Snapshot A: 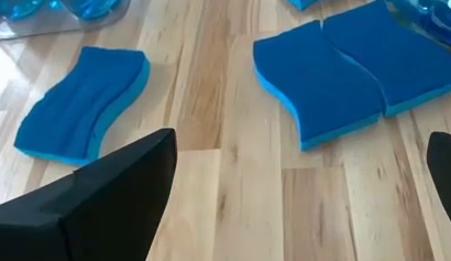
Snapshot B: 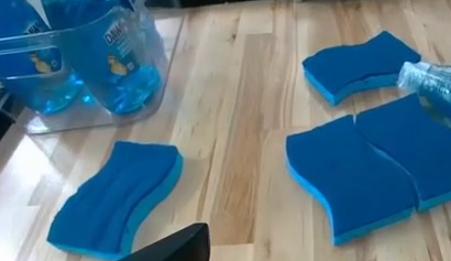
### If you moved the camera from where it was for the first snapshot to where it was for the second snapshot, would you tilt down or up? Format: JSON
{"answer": "up"}

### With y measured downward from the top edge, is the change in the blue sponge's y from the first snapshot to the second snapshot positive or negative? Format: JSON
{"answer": "positive"}

